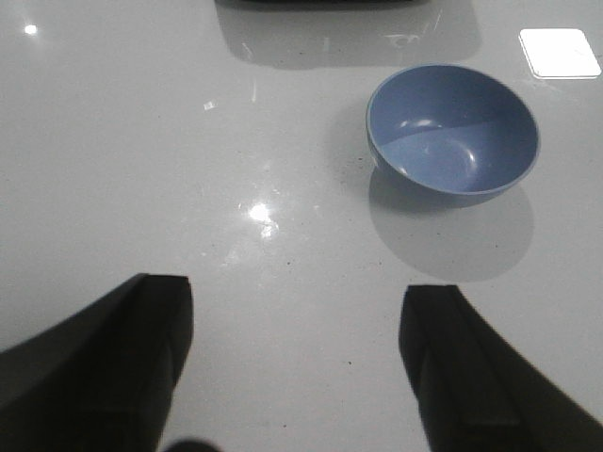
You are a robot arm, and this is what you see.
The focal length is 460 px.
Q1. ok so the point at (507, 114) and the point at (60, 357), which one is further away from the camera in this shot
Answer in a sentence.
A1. Measured from the camera, the farther of the point at (507, 114) and the point at (60, 357) is the point at (507, 114).

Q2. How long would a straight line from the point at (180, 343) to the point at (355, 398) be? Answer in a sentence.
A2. The direct distance between the point at (180, 343) and the point at (355, 398) works out to 23.7 cm.

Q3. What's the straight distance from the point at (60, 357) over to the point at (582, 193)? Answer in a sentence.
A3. The distance from the point at (60, 357) to the point at (582, 193) is 42.9 cm.

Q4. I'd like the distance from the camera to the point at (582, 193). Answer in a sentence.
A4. Along the camera's viewing axis, the point at (582, 193) is 39.9 cm out.

